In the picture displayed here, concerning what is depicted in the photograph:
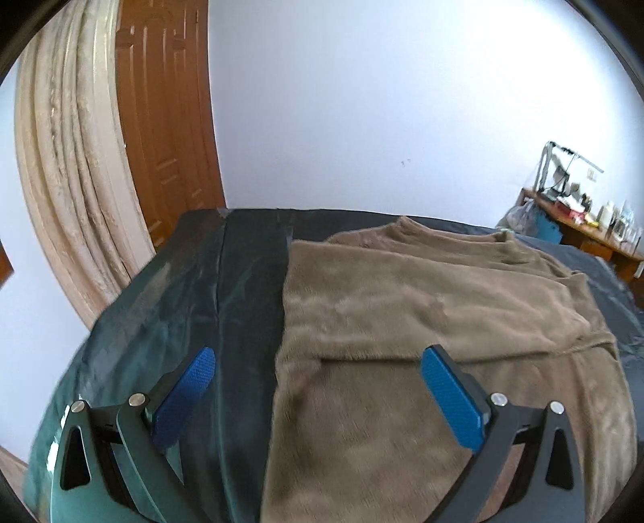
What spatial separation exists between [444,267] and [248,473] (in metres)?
0.316

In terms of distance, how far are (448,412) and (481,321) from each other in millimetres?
185

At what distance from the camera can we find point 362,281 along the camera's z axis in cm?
27.0

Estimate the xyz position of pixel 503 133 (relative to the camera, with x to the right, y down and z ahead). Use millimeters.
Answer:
(1245, -928, 1092)

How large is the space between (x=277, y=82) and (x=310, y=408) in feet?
5.526

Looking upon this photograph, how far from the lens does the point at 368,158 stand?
1.456 metres

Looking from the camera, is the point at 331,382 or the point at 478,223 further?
the point at 478,223

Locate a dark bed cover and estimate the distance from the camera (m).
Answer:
(237,305), 0.299 m

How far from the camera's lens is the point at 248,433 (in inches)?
6.93

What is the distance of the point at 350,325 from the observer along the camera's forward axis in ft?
0.737

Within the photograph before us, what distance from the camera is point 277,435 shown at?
0.162m

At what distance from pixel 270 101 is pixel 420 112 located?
95.1 cm

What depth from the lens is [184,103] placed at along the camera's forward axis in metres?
1.056

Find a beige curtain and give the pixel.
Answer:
(69, 168)

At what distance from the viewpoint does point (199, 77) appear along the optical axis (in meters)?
1.088

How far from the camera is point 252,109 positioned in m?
1.343

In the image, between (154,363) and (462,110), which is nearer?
(154,363)

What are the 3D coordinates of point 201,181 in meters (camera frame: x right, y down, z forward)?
(-0.786, -0.611, 1.456)

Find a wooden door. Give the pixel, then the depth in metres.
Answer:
[164,132], 0.985 metres

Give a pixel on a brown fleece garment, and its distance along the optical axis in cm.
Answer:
(422, 322), 22.3 cm

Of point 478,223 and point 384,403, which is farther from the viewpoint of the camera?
point 478,223
